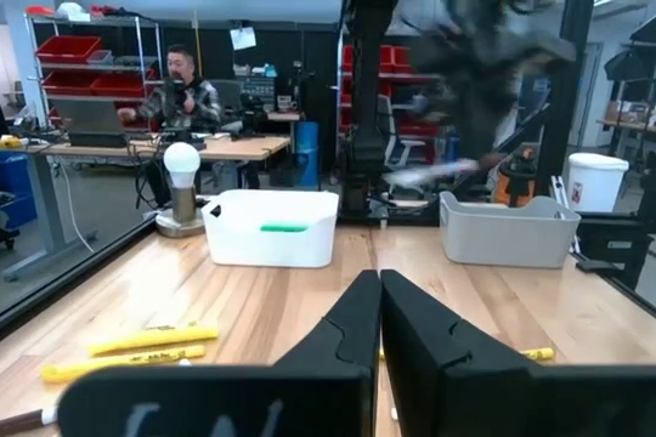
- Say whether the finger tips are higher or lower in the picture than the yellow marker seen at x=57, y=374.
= higher
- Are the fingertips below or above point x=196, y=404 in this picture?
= above
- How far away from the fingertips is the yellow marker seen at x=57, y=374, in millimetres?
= 377
